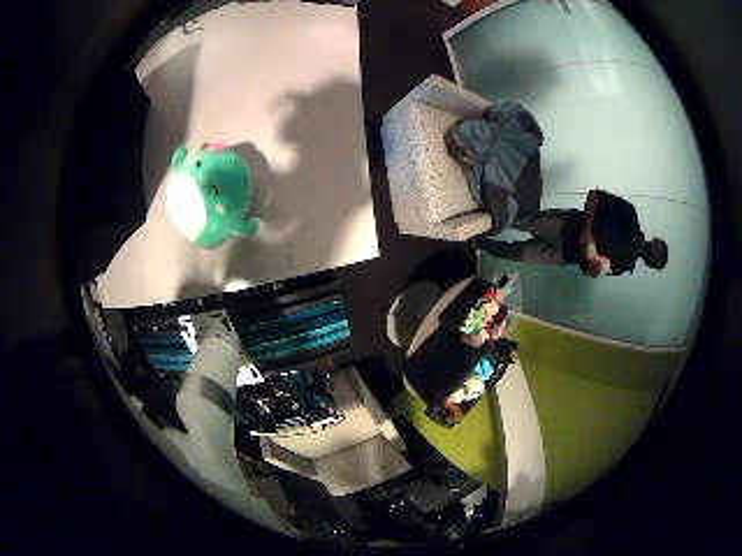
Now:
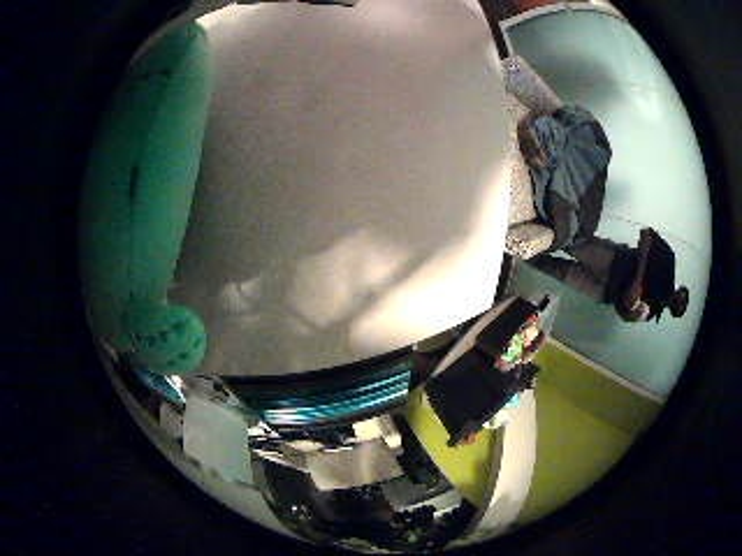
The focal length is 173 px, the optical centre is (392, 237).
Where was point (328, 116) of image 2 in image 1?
[277, 178]
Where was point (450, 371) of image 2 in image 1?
[422, 353]
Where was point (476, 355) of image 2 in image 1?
[444, 335]
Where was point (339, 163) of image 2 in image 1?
[283, 193]
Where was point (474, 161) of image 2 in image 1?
[339, 181]
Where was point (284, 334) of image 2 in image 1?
[266, 258]
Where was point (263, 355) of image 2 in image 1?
[256, 271]
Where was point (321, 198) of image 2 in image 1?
[278, 204]
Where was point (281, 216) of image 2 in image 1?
[266, 211]
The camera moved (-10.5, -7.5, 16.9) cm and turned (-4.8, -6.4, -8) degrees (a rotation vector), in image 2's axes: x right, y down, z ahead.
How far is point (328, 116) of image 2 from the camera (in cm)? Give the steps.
Match in image 1: (277, 178)
Lens distortion: too large to triangulate
Estimated depth: about 7.3 cm
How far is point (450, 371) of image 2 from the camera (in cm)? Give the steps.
Match in image 1: (422, 353)
Lens distortion: too large to triangulate
Estimated depth: about 64.2 cm
